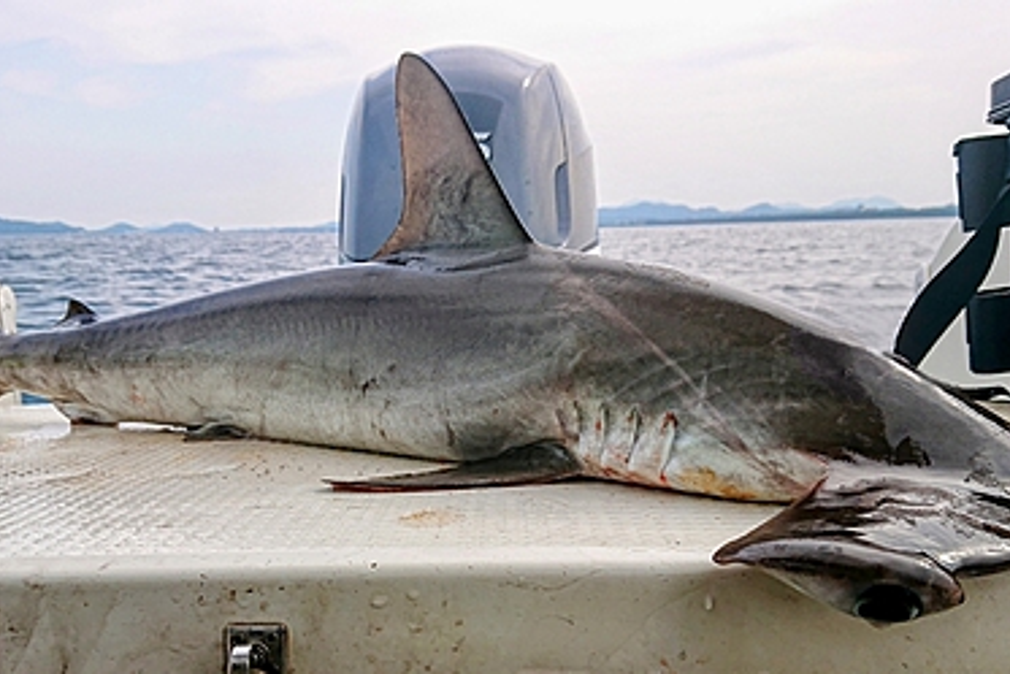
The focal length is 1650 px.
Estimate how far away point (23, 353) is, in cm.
194.8
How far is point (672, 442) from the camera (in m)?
1.427
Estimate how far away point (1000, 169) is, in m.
1.973
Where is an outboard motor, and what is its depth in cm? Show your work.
Location: (505, 136)
Opposite edges: (345, 161), (588, 142)
Size in the image = √((588 - 345)² + (161 - 142)²) = 244 px
Actual size ≈ 45.0 cm
Distance = focal length × actual size / size in the image = 1650 × 45.0 / 244 = 304.3 cm
